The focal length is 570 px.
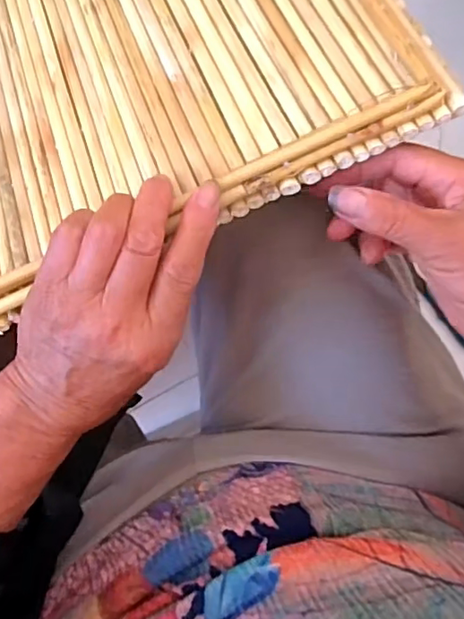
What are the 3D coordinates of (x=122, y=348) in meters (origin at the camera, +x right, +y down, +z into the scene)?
(-0.051, 0.017, 0.260)

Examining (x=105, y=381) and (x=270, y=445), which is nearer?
(x=105, y=381)

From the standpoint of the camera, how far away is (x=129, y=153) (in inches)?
11.97

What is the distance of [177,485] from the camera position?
0.343 meters

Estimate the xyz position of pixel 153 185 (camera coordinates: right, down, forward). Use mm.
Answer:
(-38, -60, 264)

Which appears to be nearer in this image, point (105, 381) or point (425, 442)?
point (105, 381)

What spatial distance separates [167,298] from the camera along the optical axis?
0.263 metres

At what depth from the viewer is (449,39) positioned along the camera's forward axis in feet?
2.363

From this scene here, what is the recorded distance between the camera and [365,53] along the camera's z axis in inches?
11.17

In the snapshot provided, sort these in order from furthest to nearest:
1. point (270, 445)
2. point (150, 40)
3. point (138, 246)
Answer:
point (270, 445) > point (150, 40) > point (138, 246)

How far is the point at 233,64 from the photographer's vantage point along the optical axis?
30.3cm

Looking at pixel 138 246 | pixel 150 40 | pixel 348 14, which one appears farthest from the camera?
pixel 150 40

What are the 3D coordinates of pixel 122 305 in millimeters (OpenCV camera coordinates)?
(-51, -3, 257)

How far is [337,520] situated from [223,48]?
0.848ft

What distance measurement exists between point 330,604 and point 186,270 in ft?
0.480

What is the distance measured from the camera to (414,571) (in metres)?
0.252

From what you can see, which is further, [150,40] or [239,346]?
[239,346]

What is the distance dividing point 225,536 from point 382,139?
21.3 cm

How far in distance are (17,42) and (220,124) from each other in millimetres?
166

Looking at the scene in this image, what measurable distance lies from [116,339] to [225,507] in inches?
4.83

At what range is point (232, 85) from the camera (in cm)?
29.9

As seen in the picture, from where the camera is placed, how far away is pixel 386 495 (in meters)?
0.337

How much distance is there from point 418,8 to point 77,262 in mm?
670
